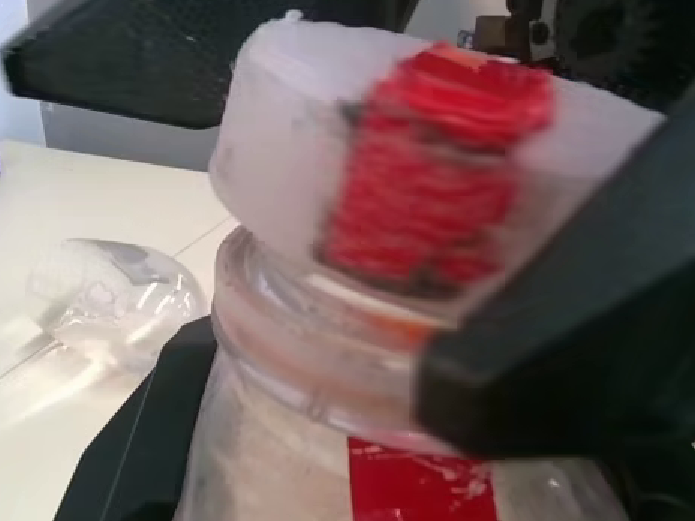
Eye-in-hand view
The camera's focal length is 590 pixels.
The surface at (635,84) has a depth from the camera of 10.0 centimeters.
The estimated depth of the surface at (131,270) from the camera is 30.4 centimeters.
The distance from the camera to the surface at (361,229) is 6.3 centimeters.
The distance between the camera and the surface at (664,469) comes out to 6.8 centimeters.
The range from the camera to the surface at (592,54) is 10.3 centimeters.
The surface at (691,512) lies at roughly 6.4 centimeters from the camera.
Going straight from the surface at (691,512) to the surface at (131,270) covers 28.4 centimeters.
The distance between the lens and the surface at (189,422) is 6.4 centimeters.
